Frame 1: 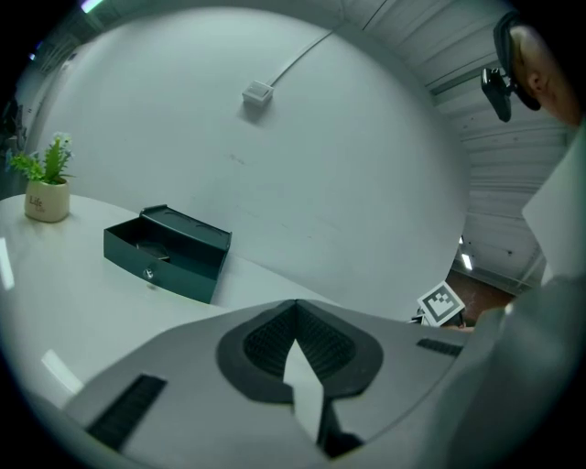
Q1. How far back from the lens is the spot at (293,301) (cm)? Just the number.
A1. 10.3

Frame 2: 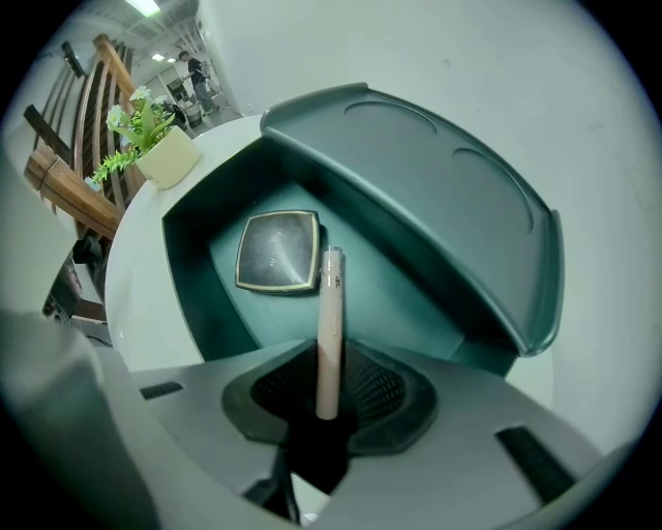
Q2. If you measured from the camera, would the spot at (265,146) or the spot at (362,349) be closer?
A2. spot at (362,349)

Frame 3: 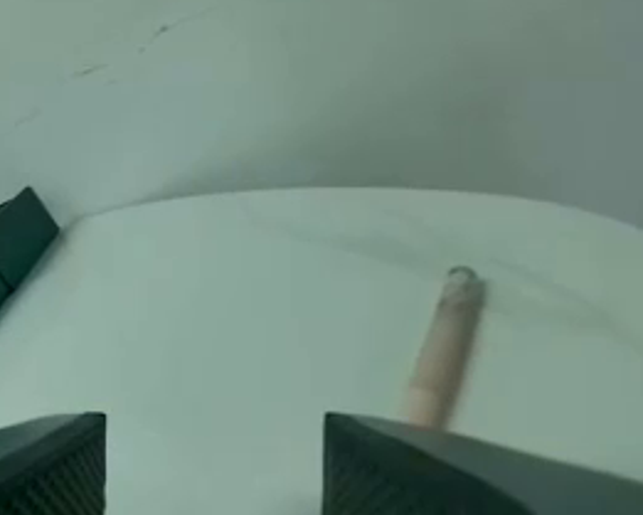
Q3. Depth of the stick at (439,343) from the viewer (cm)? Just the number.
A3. 18.0

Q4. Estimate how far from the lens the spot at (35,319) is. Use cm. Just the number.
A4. 27.7

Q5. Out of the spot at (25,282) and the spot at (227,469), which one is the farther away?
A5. spot at (25,282)

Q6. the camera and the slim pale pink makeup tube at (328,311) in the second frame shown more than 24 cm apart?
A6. no

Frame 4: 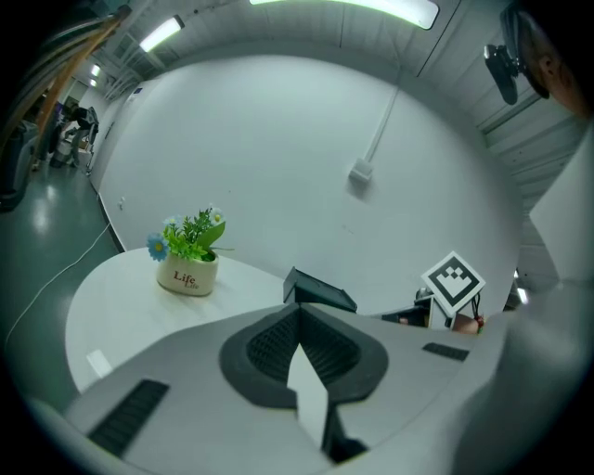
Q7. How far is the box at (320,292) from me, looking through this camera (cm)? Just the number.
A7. 43.2

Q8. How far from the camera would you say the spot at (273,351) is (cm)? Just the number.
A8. 7.0

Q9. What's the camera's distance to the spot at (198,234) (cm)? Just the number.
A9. 23.5

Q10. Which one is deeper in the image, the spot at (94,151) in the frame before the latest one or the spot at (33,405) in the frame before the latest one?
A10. spot at (94,151) in the frame before the latest one

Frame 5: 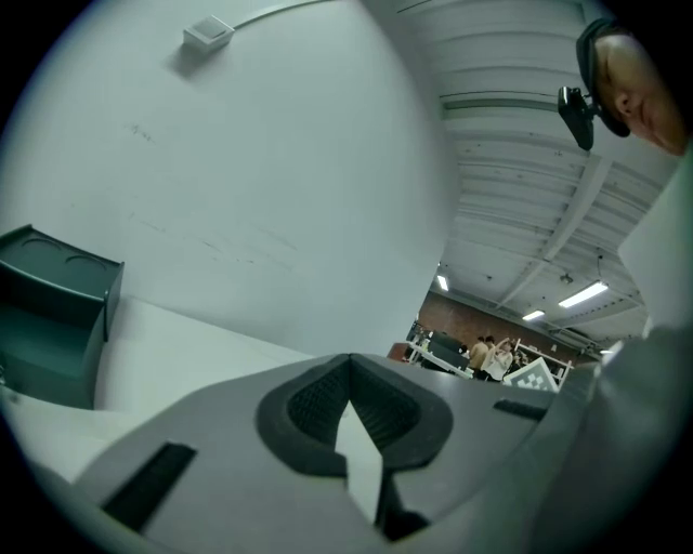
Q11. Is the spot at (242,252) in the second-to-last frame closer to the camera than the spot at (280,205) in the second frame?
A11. no

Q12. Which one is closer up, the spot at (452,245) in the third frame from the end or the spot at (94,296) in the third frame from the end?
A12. spot at (452,245) in the third frame from the end

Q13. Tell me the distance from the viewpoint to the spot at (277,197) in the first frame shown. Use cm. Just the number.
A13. 48.4

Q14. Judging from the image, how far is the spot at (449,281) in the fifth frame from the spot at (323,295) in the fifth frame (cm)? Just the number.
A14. 510.0

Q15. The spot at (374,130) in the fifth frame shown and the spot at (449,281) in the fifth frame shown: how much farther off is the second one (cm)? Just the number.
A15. 401.9

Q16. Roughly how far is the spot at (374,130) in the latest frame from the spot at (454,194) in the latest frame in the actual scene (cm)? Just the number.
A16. 129.5

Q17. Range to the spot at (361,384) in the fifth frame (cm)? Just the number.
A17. 9.1

